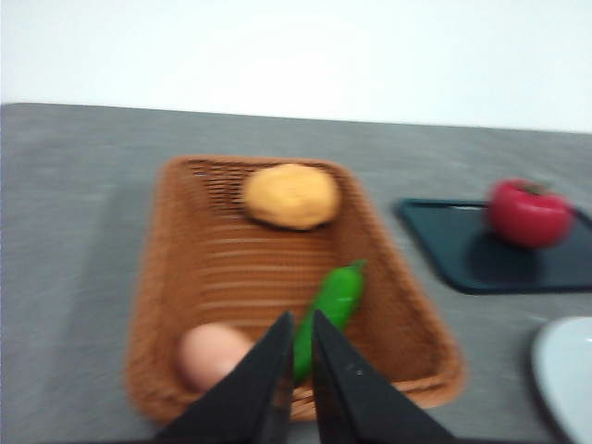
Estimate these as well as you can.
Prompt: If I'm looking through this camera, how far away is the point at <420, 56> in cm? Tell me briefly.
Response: 73 centimetres, roughly.

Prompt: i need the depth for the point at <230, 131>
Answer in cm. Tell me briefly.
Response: Depth: 66 centimetres.

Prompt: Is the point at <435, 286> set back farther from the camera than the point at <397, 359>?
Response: Yes.

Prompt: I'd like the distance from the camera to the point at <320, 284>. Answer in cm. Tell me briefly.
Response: It's about 38 centimetres away.

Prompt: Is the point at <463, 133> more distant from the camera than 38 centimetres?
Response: Yes.

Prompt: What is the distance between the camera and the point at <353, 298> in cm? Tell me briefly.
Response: I'd say 33 centimetres.

